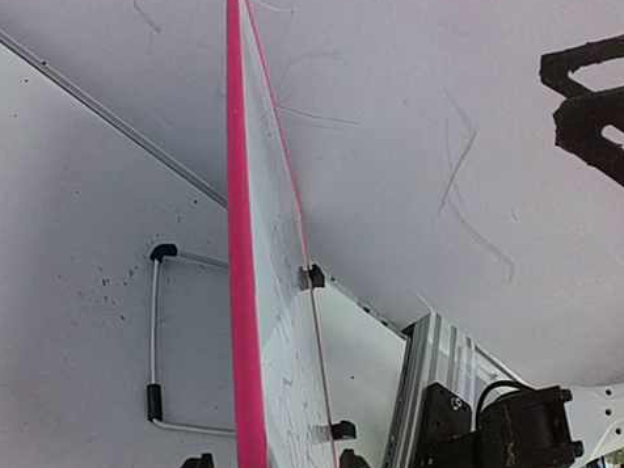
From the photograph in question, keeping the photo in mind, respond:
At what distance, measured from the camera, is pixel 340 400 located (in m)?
0.395

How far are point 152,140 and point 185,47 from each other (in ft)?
0.362

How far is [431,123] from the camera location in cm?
38.7

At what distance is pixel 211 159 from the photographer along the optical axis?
458 mm

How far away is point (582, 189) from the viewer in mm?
380

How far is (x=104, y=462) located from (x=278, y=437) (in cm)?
22.1

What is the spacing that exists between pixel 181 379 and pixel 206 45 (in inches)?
11.79

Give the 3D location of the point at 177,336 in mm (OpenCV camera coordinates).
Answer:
(-107, 82, 339)

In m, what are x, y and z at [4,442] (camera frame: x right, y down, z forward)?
(-0.193, 0.132, 0.214)

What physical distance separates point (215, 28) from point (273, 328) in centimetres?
34.4

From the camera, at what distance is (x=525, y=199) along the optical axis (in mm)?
403

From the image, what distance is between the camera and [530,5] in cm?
30.2

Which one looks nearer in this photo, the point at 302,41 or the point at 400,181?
the point at 302,41

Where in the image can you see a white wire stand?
[154, 333]

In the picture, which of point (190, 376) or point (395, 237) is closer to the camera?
point (190, 376)

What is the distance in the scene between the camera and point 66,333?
0.931ft

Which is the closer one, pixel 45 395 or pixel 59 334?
pixel 45 395

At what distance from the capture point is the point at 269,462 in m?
0.087
